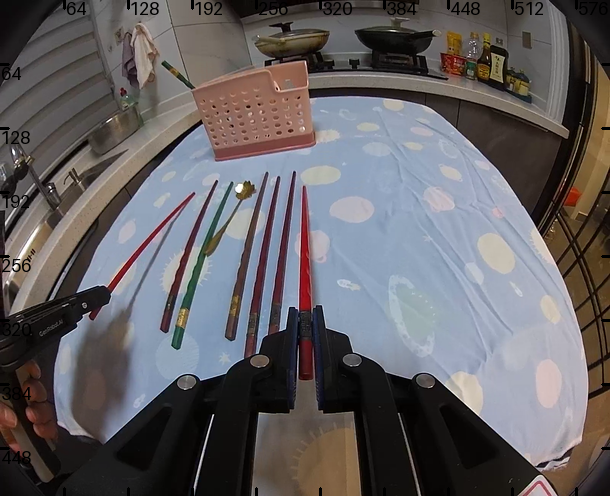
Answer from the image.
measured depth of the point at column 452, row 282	7.1 inches.
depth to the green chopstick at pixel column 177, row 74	9.5 inches.
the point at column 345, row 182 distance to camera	11.2 inches.
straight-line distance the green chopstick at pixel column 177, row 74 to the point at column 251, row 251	12.3 inches.
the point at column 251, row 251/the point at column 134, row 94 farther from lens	The point at column 134, row 94.
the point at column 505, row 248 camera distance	7.5 inches.
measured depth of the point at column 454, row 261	7.5 inches.
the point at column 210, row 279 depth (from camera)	8.6 inches.
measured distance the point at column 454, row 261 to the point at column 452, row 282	0.9 inches.
